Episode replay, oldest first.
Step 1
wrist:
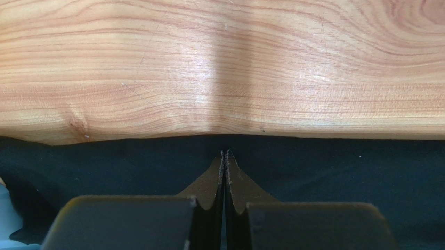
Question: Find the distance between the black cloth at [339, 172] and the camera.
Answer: That's 14.4 centimetres.

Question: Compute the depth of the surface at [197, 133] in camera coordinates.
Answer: 14.7 centimetres from the camera.

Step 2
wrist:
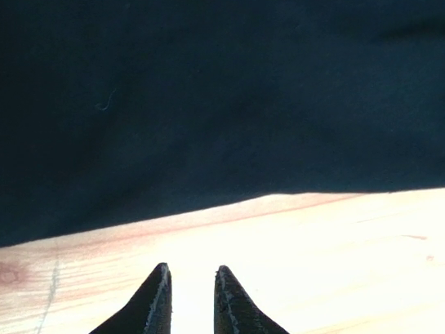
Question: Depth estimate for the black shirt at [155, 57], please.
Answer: I'd estimate 16.3 centimetres.

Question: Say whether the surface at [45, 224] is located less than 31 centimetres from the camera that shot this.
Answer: yes

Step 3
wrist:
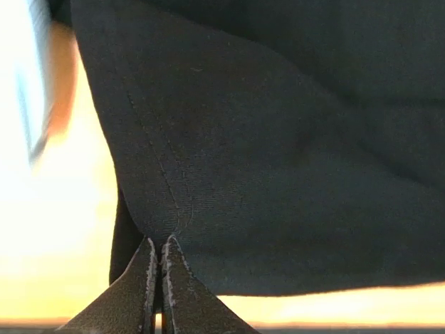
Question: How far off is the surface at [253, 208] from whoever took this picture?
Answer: Roughly 29.6 centimetres.

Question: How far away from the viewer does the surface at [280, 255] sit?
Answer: Close to 31.8 centimetres.

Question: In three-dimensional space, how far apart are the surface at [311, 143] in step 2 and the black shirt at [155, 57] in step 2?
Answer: It comes to 6.5 centimetres.

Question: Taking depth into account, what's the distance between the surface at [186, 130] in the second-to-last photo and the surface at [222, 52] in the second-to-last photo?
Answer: Close to 2.7 centimetres.

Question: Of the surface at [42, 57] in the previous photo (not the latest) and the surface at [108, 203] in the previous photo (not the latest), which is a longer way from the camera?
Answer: It would be the surface at [108, 203] in the previous photo (not the latest).

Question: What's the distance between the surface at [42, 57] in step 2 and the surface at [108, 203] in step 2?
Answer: It comes to 5.1 centimetres.

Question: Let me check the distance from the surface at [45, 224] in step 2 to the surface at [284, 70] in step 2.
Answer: ~9.3 centimetres

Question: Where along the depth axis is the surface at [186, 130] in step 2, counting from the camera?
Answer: The depth is 17.6 centimetres.

